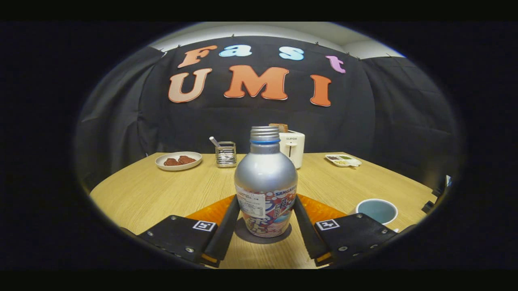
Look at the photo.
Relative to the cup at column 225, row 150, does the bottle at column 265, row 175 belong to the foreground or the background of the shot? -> the foreground
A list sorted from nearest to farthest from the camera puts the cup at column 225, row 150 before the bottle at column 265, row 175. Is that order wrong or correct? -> wrong
